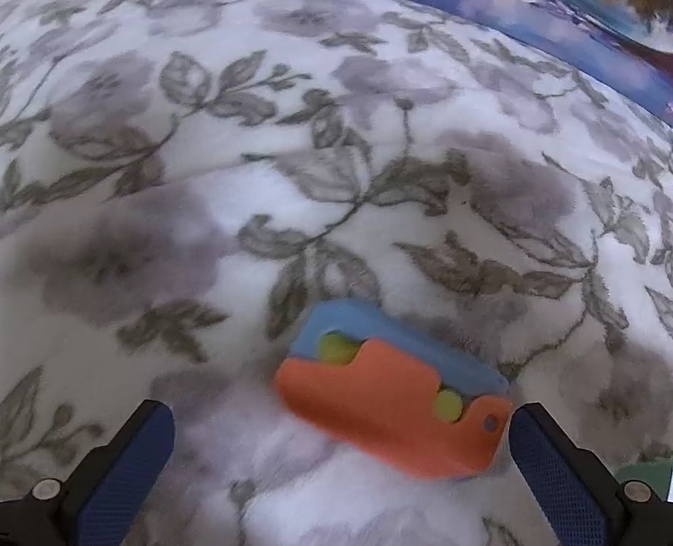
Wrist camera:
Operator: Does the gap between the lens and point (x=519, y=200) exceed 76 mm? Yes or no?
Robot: Yes
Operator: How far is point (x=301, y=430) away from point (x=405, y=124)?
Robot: 142 mm
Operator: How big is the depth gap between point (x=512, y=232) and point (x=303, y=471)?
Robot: 48 mm
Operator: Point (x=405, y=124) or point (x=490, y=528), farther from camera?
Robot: Point (x=405, y=124)
